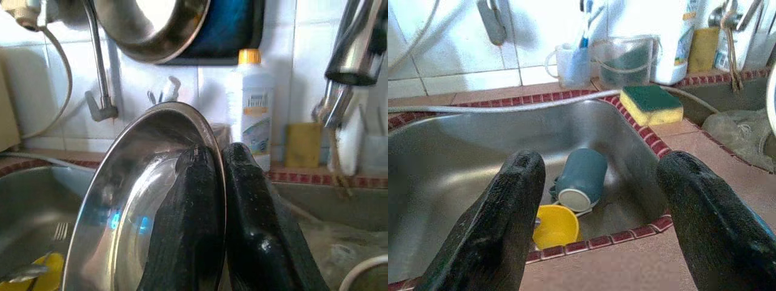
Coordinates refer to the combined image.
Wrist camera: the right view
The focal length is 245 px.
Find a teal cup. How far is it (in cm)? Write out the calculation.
Position in the image: (583, 180)
Opposite edges: (563, 169), (603, 191)
Size in pixels = sqrt((603 - 563)**2 + (191 - 169)**2) = 46 px
Physical size ~ 7.7 cm
Distance = focal length * physical size / size in pixels = 245 * 7.7 / 46 = 41.0 cm
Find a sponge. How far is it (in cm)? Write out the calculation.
Position in the image: (651, 102)
Opposite edges: (624, 107), (681, 103)
Size in pixels = sqrt((681 - 624)**2 + (107 - 103)**2) = 57 px
Physical size ~ 8.8 cm
Distance = focal length * physical size / size in pixels = 245 * 8.8 / 57 = 37.8 cm
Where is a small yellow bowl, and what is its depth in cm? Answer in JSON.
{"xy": [555, 225], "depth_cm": 36.3}
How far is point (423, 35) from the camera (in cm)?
43.0
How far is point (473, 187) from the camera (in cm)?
47.8
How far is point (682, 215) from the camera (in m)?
0.083
